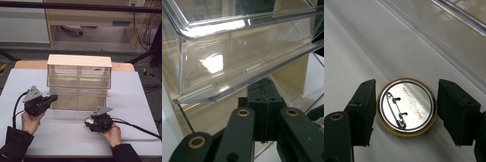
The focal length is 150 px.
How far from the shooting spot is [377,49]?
14.2 centimetres

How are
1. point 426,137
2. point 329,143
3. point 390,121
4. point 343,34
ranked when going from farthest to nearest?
1. point 343,34
2. point 426,137
3. point 390,121
4. point 329,143

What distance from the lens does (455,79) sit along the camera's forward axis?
131 millimetres

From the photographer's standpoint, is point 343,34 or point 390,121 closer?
point 390,121

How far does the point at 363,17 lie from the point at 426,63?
0.091 m

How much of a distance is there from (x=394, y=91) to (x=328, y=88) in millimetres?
65

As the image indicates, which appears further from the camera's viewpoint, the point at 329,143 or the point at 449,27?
the point at 449,27

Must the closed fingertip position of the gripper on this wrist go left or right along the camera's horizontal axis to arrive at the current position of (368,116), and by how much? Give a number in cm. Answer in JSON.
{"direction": "left", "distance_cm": 2.0}

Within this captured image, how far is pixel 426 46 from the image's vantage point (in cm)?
14.7

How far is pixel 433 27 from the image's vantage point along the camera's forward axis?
6.07 inches

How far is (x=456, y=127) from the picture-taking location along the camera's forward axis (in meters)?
0.073

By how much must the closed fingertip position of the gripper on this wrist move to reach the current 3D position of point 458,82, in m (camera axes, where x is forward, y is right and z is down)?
(0.018, 0.045, -0.006)

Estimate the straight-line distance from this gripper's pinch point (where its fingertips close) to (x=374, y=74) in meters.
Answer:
0.035

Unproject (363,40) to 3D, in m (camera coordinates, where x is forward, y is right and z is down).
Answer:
(0.147, -0.042, -0.041)

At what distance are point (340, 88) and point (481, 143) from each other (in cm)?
10.6

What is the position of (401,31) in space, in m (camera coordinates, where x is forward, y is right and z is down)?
(0.155, -0.004, -0.052)

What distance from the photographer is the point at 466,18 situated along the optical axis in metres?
0.165

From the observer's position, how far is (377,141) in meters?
0.104

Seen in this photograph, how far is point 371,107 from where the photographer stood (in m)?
0.083

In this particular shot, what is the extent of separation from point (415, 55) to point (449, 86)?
0.206 feet

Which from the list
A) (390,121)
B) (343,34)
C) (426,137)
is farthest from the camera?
(343,34)

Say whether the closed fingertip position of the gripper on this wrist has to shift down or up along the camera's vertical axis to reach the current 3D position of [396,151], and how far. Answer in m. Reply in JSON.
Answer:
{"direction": "down", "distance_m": 0.043}

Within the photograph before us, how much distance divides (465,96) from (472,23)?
117mm

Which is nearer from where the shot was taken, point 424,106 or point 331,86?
point 424,106

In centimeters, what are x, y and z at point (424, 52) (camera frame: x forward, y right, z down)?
(14.3, 1.8, -2.7)

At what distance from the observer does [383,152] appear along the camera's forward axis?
0.332 feet

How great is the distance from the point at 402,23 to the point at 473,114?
0.125m
